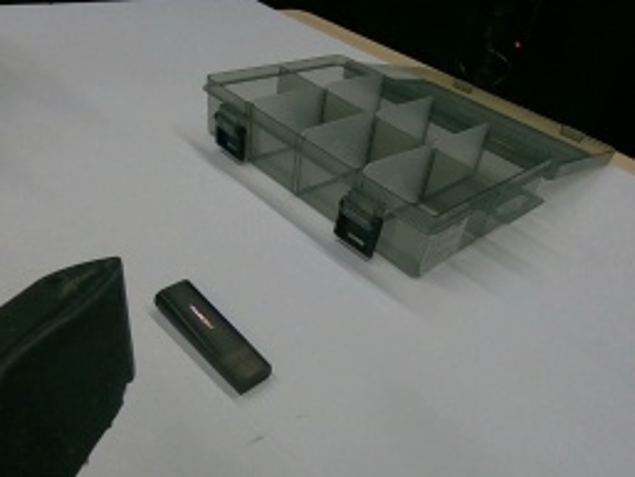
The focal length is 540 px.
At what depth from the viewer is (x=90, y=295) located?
0.074m

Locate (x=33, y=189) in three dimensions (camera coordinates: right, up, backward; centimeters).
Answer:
(-15.7, 2.7, -30.6)

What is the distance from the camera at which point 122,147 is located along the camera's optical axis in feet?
1.164

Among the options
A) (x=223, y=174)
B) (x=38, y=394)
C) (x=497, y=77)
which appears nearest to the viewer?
(x=38, y=394)

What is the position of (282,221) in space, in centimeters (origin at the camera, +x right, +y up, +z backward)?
(-1.9, 1.0, -31.0)

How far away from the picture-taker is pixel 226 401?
0.208 meters

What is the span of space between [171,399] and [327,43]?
47.7 cm

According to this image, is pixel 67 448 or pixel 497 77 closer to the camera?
pixel 67 448

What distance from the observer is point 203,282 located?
0.261 metres

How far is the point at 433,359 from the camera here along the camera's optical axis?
0.239m

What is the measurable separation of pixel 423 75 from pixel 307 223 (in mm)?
299

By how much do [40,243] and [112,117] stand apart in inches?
5.77

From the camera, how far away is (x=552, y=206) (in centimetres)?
36.3

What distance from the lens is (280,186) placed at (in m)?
0.340

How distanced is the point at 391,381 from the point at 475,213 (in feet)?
0.351

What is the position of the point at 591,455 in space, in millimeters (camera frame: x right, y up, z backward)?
(110, -87, -208)

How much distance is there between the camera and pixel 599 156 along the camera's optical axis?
0.420 m

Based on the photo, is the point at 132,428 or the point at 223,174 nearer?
the point at 132,428

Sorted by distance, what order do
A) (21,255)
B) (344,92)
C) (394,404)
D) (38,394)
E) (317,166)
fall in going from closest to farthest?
1. (38,394)
2. (394,404)
3. (21,255)
4. (317,166)
5. (344,92)

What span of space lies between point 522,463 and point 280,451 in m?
0.093

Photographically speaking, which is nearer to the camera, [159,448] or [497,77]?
[159,448]

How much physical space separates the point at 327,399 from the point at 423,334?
0.061m

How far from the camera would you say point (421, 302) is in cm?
26.8
